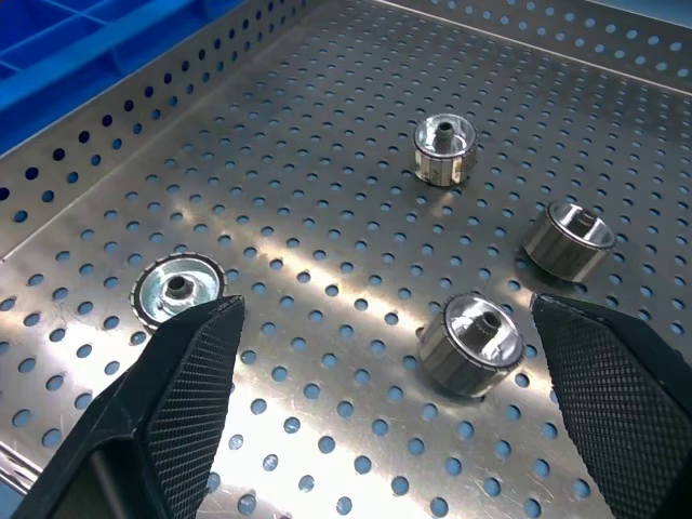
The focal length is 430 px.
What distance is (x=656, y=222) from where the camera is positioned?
0.851ft

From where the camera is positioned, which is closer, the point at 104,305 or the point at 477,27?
the point at 104,305

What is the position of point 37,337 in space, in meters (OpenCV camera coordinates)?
(-0.135, 0.035, 0.189)

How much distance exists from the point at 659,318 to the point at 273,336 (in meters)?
0.20

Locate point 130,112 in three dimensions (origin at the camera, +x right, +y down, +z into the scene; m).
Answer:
(-0.121, -0.084, 0.246)

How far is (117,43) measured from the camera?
22.5cm

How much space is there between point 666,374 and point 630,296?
7.67 inches

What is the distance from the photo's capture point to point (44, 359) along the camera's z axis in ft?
0.60

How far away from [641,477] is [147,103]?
0.28 meters

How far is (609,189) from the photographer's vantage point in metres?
0.27

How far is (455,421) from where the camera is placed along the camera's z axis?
18.3 centimetres

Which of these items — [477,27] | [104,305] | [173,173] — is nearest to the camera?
[104,305]

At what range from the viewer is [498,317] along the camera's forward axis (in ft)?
0.59

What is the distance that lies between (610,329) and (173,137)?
26.6 cm

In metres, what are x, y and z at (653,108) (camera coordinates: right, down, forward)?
(0.244, -0.117, 0.330)

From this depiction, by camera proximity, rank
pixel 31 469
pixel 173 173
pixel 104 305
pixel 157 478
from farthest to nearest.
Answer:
pixel 173 173, pixel 104 305, pixel 31 469, pixel 157 478

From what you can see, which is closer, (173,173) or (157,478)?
(157,478)

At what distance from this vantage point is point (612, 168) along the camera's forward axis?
0.937 ft

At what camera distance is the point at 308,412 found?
0.591 ft

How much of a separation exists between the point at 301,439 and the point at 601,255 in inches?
6.60

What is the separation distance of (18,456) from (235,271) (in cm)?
11.3

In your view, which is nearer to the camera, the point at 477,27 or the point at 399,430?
the point at 399,430

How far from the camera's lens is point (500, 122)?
30.7 cm
